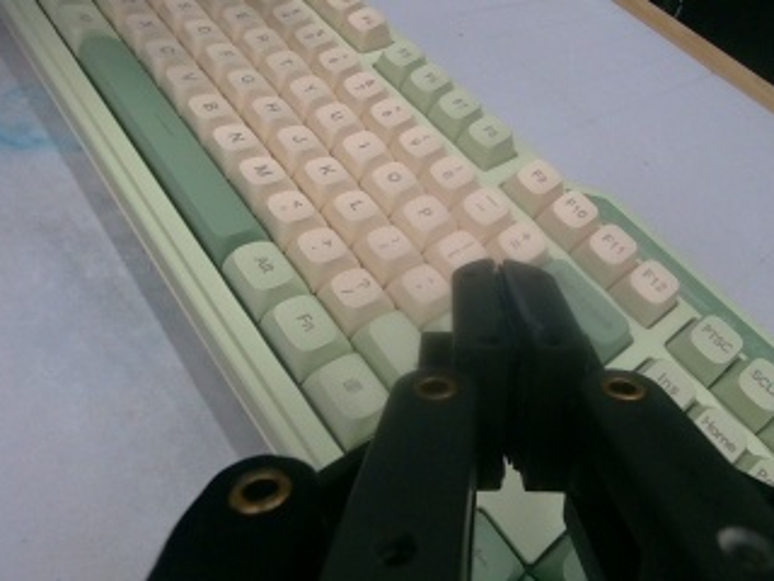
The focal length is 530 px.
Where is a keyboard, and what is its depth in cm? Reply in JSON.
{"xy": [315, 173], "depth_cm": 18.1}
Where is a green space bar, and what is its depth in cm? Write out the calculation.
Pixel: (216, 214)
Edges: (146, 160), (187, 130)
Size in the image = √((187 - 146)² + (160 - 130)²) = 51 px
True size ≈ 1.7 cm
Distance = focal length · true size / size in the image = 530 · 1.7 / 51 = 17.7 cm
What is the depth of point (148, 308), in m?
0.169
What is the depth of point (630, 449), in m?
0.061
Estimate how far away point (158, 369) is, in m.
0.158
